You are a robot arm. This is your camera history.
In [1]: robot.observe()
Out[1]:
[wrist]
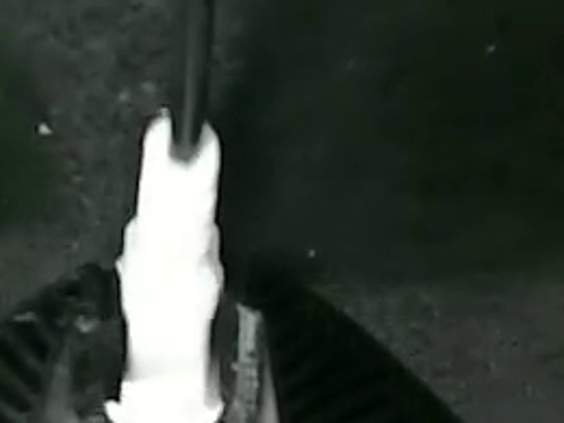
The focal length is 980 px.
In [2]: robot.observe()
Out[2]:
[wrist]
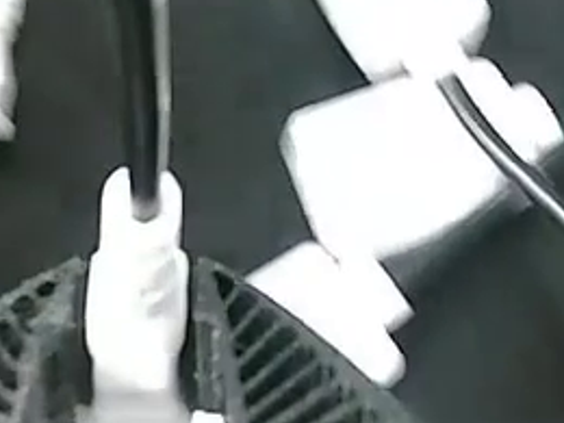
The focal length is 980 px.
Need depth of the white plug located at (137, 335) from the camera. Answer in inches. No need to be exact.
About 5 inches from the camera.
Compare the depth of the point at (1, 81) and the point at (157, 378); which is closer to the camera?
I'd say the point at (157, 378).
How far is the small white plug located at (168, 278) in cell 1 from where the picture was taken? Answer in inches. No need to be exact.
Estimated at 5 inches.
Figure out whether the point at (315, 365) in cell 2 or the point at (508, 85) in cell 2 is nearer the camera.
The point at (315, 365) in cell 2 is closer.
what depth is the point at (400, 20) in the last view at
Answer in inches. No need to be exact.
Estimated at 9 inches.
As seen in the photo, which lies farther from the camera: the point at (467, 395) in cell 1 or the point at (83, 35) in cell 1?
The point at (467, 395) in cell 1 is deeper.
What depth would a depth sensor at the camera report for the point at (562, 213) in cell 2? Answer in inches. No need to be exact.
Estimated at 9 inches.
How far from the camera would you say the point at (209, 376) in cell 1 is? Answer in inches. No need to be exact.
Somewhere near 5 inches.
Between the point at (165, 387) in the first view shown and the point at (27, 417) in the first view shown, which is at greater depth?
The point at (165, 387) in the first view shown is the farther one.
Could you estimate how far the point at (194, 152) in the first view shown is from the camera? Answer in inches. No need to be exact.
Its depth is about 4 inches.
